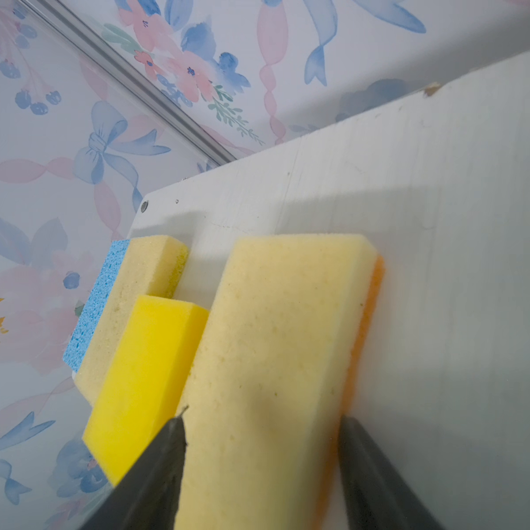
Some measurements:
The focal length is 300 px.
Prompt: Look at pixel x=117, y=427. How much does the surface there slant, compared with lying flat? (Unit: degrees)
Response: 1

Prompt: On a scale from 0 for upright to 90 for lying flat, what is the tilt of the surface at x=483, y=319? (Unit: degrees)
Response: 90

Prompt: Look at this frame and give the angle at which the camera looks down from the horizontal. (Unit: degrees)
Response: 40

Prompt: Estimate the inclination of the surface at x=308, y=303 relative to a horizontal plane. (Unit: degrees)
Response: 1

